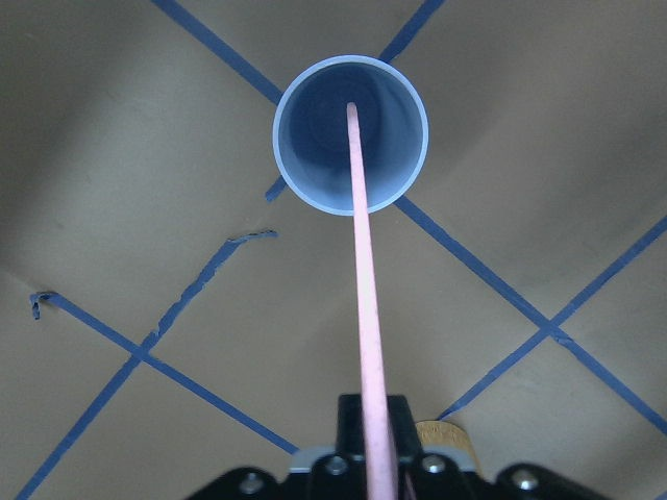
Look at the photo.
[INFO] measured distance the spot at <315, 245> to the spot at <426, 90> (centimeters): 13.9
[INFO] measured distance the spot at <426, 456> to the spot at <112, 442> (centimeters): 41.6
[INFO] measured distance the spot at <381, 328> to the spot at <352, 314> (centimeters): 2.8
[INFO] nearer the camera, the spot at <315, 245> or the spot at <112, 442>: spot at <315, 245>
